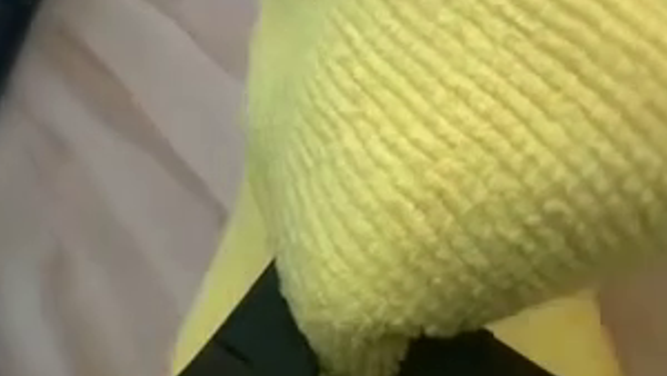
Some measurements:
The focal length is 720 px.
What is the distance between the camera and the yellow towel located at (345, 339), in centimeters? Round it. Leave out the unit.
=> 8
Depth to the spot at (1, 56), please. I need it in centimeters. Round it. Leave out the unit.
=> 53
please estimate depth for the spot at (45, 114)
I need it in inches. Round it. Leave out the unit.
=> 19
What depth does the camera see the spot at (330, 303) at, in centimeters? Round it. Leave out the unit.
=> 8
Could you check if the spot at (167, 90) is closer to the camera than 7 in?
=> no
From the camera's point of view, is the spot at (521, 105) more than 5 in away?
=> no
